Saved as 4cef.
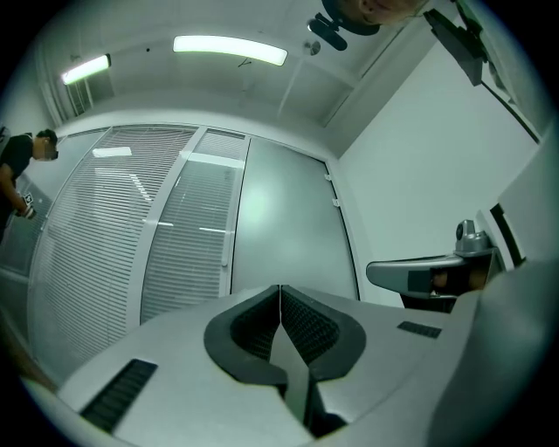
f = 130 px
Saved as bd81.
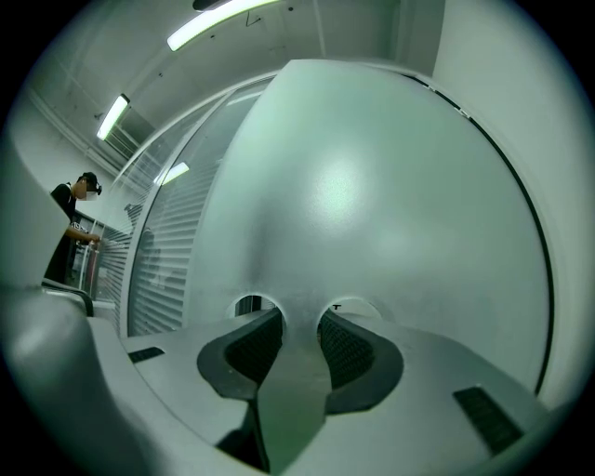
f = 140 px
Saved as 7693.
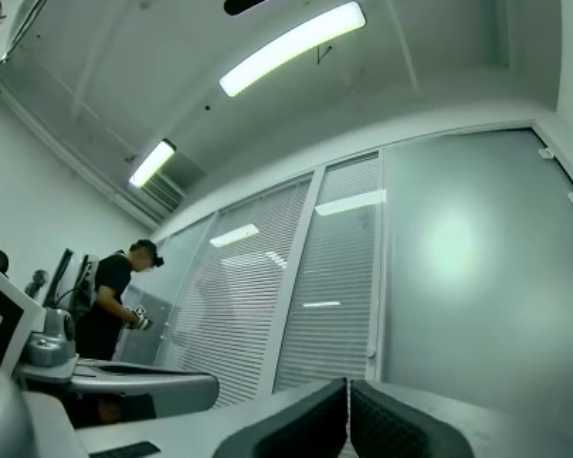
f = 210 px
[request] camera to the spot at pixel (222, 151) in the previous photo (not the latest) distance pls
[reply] roughly 0.359 m
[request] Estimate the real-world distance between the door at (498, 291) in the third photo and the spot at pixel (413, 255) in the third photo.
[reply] roughly 0.331 m
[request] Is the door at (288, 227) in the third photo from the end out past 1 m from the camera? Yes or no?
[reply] no
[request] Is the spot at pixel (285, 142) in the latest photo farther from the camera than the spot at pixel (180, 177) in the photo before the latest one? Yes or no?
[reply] yes
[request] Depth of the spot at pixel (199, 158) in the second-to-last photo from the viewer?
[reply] roughly 0.380 m
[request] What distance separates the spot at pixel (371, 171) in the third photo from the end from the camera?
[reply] roughly 1.156 m
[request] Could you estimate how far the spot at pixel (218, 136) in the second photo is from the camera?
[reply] roughly 0.412 m
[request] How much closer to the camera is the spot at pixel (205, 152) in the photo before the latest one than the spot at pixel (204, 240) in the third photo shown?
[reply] 1.623 m
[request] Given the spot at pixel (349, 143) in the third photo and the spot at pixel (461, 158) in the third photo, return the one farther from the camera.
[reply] the spot at pixel (349, 143) in the third photo
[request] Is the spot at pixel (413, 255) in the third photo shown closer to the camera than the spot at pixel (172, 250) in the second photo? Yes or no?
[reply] no
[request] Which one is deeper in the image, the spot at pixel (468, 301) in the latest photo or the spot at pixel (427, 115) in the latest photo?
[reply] the spot at pixel (427, 115) in the latest photo
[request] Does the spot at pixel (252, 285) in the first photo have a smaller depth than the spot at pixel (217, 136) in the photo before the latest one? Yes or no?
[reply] no
